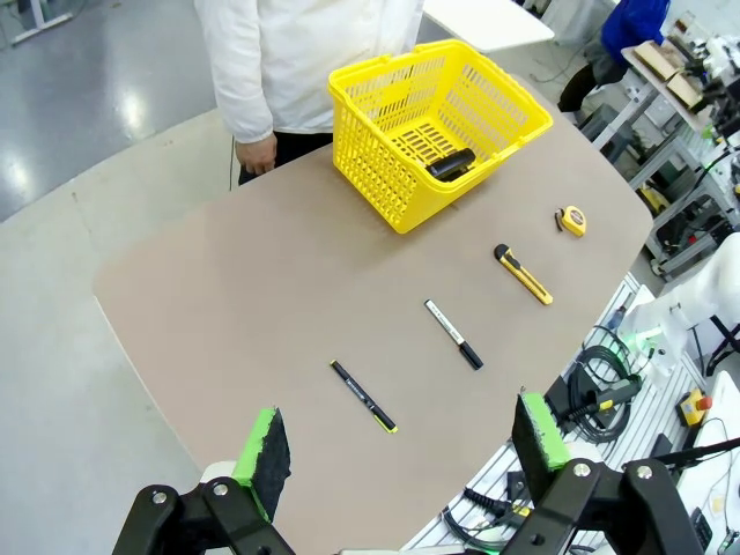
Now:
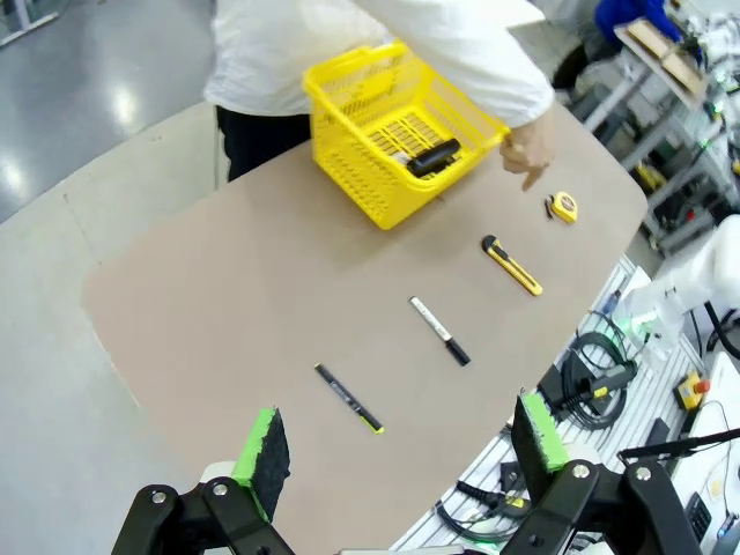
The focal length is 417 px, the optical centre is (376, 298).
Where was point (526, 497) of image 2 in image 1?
[531, 506]
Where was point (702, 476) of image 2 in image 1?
[704, 493]
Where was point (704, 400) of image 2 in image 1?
[706, 417]
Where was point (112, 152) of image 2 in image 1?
[122, 154]
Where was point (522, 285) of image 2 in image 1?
[533, 293]
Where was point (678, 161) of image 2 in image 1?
[681, 183]
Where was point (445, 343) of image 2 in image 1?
[459, 347]
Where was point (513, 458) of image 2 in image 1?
[519, 467]
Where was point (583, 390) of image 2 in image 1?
[589, 402]
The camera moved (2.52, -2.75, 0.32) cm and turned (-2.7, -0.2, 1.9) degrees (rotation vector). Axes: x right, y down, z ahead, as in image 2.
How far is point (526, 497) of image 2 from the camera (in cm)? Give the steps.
Same point in image 1: (531, 506)
Lens distortion: too large to triangulate
Estimated depth ≈ 71.8 cm
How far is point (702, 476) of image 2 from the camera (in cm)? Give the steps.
Same point in image 1: (704, 493)
Lens distortion: too large to triangulate
Estimated depth ≈ 79.0 cm
